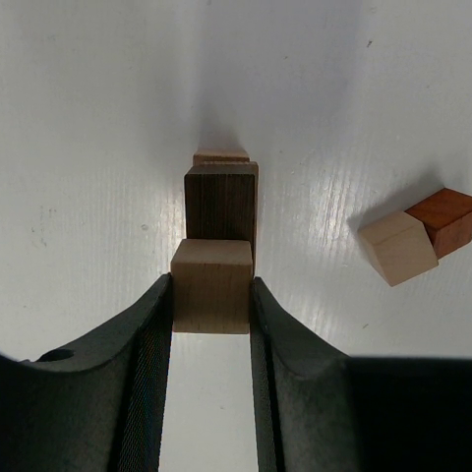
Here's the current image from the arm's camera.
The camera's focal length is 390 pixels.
From this camera angle, which side of the light tan block near (x=210, y=264) should you search to find the reddish-brown block near (x=445, y=221): right or left? Answer in JSON. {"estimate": "right"}
Leaving out the nearer of the loose tan block near (x=396, y=249) and the light tan block near (x=210, y=264) to the camera, is the loose tan block near (x=396, y=249) the one left? Answer in JSON. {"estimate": "yes"}
Someone ordered these by distance from the lens, farthest first: the reddish-brown block near (x=445, y=221), then the light tan block near (x=210, y=264). Is that wrong or correct? Answer in JSON. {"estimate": "correct"}
To check whether a tray fits between them, you run a ruler from the light tan block near (x=210, y=264) toward the loose tan block near (x=396, y=249). Which way in the picture does it point, left or right? Answer in JSON. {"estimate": "right"}
Within the frame, could more equal-width items be lined up side by side to the left of the loose tan block near (x=396, y=249) than to its right? Answer in JSON. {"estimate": "yes"}
